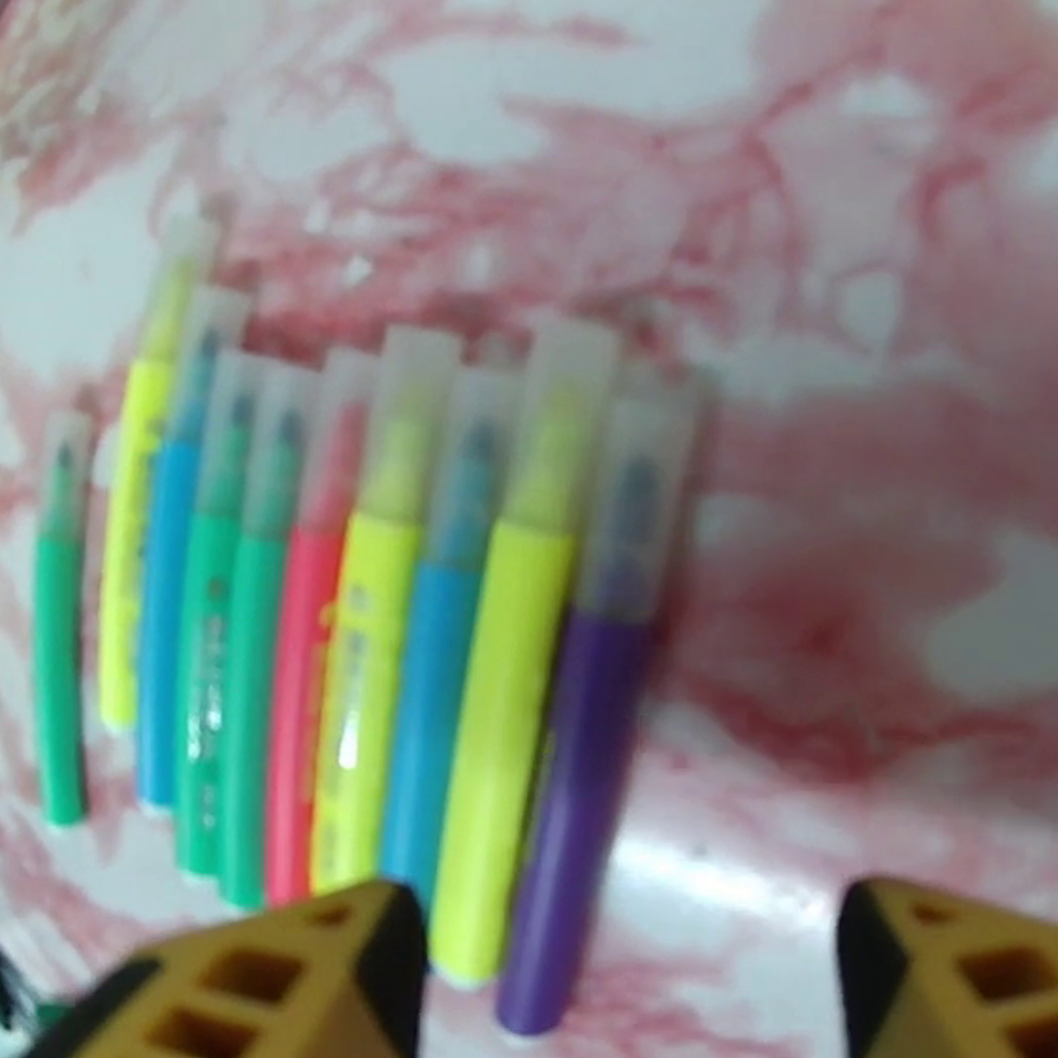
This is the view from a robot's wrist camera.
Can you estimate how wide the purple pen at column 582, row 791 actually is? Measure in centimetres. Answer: 1.5 centimetres or so.
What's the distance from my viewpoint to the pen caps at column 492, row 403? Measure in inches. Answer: It's roughly 5.4 inches from the lens.
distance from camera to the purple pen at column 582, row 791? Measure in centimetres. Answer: Roughly 13.4 centimetres from the viewpoint.
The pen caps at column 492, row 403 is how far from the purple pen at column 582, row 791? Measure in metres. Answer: It's about 0.070 metres.
